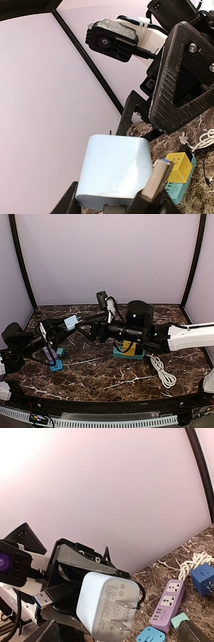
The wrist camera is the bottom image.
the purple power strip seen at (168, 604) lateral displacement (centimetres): 13.2 right
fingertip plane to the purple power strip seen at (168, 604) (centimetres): 25.3
